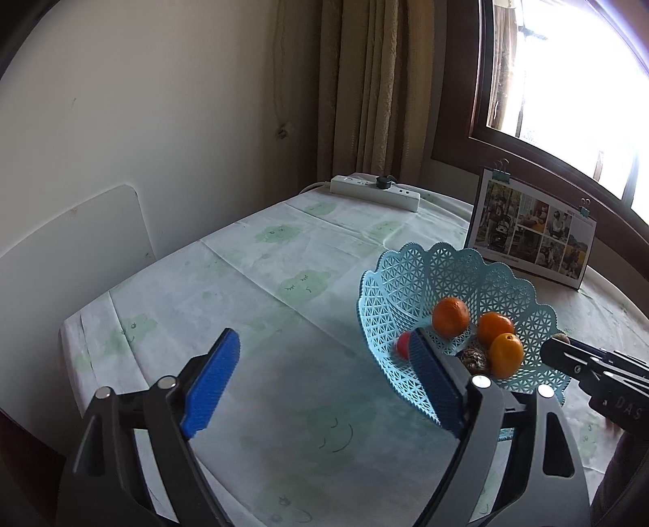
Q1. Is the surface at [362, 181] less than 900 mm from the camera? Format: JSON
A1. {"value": true}

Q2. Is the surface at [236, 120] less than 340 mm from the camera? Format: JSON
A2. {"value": false}

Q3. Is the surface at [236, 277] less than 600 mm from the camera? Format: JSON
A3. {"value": true}

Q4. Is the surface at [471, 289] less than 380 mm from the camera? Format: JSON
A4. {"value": true}

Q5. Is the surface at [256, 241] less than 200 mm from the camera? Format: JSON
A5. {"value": false}

